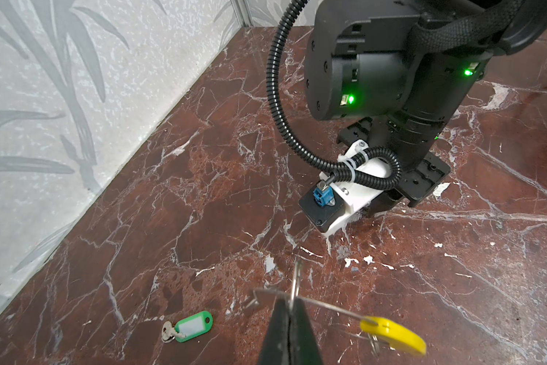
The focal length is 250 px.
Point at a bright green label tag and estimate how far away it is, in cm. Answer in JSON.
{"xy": [195, 325], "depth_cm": 29.3}
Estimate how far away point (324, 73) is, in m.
0.163
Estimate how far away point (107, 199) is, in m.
0.456
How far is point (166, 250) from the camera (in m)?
0.367
